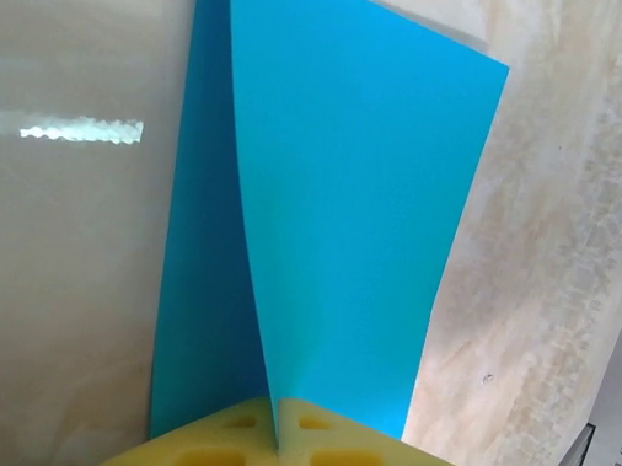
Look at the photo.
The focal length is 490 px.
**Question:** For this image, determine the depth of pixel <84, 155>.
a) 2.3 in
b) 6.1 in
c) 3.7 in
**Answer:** a

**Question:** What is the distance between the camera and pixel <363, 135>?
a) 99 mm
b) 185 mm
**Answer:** a

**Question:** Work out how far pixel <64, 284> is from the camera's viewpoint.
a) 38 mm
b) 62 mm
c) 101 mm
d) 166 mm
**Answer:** b

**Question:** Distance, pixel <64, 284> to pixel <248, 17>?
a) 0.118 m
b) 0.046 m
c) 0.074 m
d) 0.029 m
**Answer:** b

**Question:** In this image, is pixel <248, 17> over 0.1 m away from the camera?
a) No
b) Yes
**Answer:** a

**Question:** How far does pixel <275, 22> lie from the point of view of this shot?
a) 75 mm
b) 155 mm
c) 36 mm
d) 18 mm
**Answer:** a

